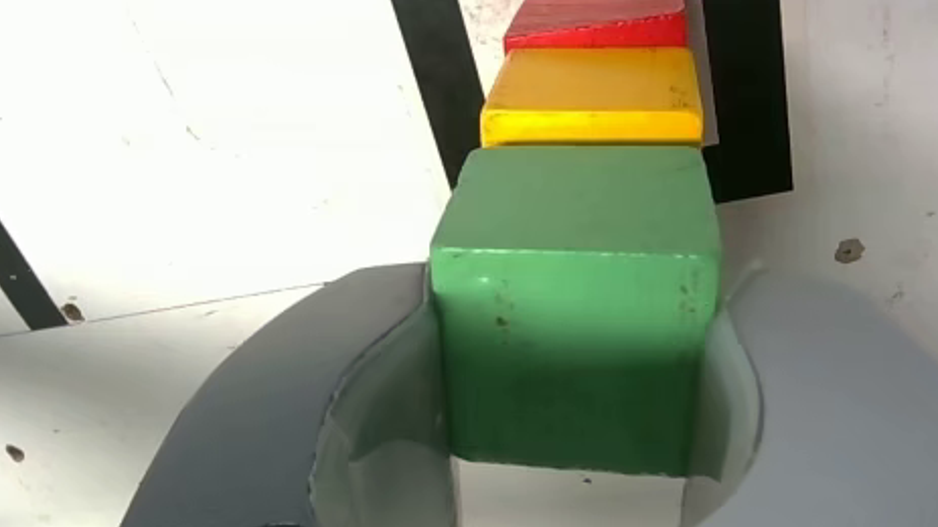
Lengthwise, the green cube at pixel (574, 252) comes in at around 0.05 m.
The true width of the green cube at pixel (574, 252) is 0.04 m.
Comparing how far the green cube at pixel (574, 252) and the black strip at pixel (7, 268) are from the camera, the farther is the black strip.
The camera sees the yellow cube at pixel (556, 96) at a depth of 0.15 m.
